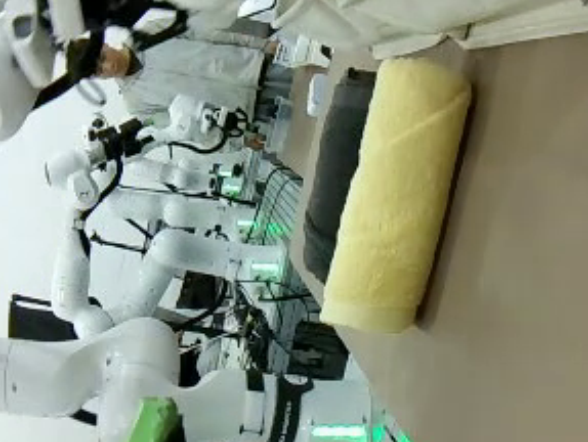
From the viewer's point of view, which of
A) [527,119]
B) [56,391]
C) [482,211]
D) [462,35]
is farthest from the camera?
[56,391]

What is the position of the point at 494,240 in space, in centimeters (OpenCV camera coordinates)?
(13.4, 1.3, 48.5)

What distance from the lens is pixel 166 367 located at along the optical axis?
100.7 centimetres

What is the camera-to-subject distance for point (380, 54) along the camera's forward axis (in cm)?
86.6

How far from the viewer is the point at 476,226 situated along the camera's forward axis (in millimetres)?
521

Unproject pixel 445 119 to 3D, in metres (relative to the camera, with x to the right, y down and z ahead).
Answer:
(0.112, -0.076, 0.541)

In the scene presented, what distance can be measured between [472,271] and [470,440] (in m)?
0.121

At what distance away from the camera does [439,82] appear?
54.1 centimetres

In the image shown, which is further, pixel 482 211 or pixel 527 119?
pixel 482 211

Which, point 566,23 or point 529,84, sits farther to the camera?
point 529,84

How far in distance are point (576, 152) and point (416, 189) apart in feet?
0.535

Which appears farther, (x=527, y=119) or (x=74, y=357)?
(x=74, y=357)

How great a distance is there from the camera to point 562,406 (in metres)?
0.363

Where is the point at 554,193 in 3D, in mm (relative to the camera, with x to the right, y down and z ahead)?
(151, -16, 416)

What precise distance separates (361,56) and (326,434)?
21.13 inches

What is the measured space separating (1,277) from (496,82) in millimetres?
4567

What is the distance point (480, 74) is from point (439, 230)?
0.128 m

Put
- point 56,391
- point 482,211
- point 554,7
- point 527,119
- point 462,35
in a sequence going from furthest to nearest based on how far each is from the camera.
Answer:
point 56,391
point 462,35
point 482,211
point 527,119
point 554,7

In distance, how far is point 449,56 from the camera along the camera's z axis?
653mm

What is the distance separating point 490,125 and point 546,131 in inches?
3.52

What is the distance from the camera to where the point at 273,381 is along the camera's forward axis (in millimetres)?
1076

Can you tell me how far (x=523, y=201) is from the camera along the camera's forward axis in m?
0.452

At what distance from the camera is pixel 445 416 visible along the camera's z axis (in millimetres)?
503
